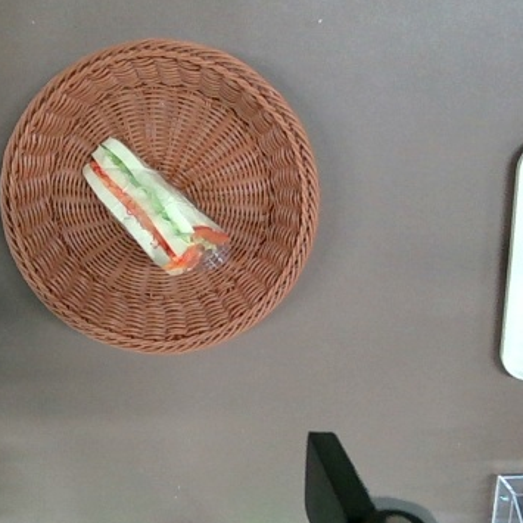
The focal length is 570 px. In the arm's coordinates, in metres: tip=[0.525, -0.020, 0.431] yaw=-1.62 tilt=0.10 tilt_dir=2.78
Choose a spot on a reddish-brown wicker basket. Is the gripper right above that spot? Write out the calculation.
Reddish-brown wicker basket: at (186, 103)
Where the gripper would land: (180, 221)
Gap right in the image ≈ 0.003 m
Gap up in the image ≈ 0.092 m
Image right, in the arm's axes = (cos(yaw), sin(yaw)) = (cos(-1.62), sin(-1.62)) = (-0.049, -0.999)
Image up, in the arm's axes = (-sin(yaw), cos(yaw)) = (0.999, -0.049)
Move = gap right × image right + gap up × image up = 0.003 × (-0.049, -0.999) + 0.092 × (0.999, -0.049) = (0.092, -0.008) m
Target = tip + move = (0.525, -0.020) + (0.092, -0.008) = (0.617, -0.028) m
Distance to move = √(0.092² + (-0.008)²) = 0.092 m
Lined up (within 0.02 m)? 0.092 ≥ 0.02, so no
